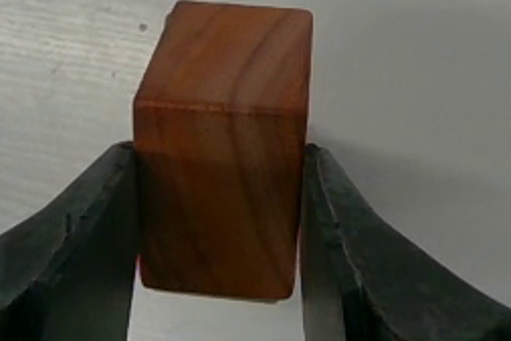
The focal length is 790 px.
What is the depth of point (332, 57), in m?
0.32
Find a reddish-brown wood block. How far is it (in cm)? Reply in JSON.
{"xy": [223, 136], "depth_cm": 13.6}
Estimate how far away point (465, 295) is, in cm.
8.2
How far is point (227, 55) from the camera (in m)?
0.15
